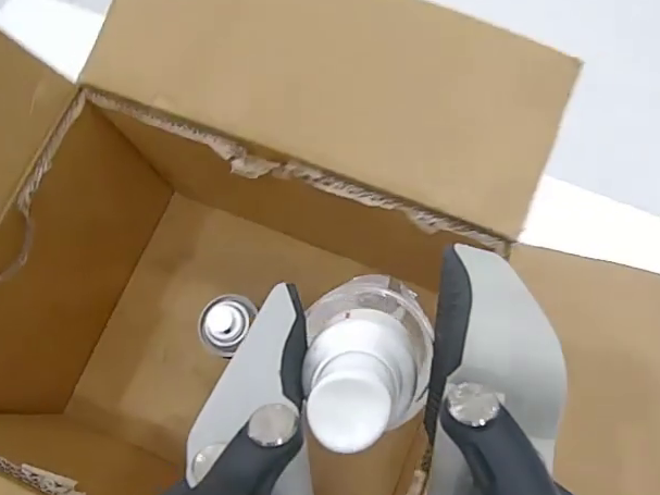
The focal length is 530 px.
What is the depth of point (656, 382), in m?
0.268
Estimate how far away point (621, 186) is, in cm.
112.8
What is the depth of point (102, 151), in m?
0.384
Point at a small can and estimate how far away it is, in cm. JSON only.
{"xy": [228, 324], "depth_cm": 35.1}
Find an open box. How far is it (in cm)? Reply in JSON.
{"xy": [122, 235], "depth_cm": 44.2}
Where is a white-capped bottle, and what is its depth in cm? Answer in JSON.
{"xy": [361, 372], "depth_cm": 10.0}
